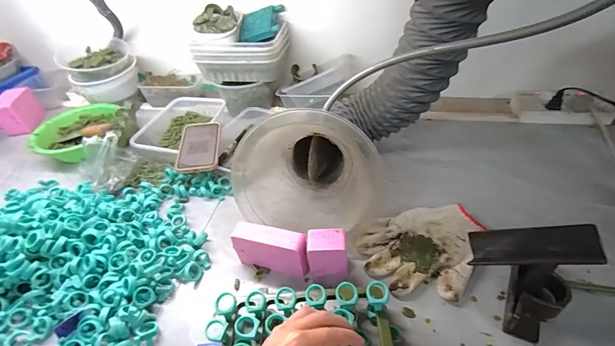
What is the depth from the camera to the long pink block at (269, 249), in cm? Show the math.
Opposite edges: (230, 240), (306, 257)
Actual size across the line of sight ≈ 11.5 cm
Apparent size = sqrt((306 - 230)^2 + (257 - 240)^2) = 78 px
Focal length ≈ 340 px
Distance from the camera = focal length * actual size / apparent size = 340 * 11.5 / 78 = 50.1 cm
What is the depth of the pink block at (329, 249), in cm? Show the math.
Opposite edges: (326, 228), (326, 276)
Actual size across the line of sight ≈ 6.9 cm
Apparent size = 276 - 228 = 48 px
Distance from the camera = focal length * actual size / apparent size = 340 * 6.9 / 48 = 48.9 cm
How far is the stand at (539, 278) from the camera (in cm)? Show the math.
Opposite edges: (467, 263), (607, 263)
Actual size across the line of sight ≈ 16.7 cm
Apparent size = 607 - 467 = 140 px
Distance from the camera = focal length * actual size / apparent size = 340 * 16.7 / 140 = 40.6 cm
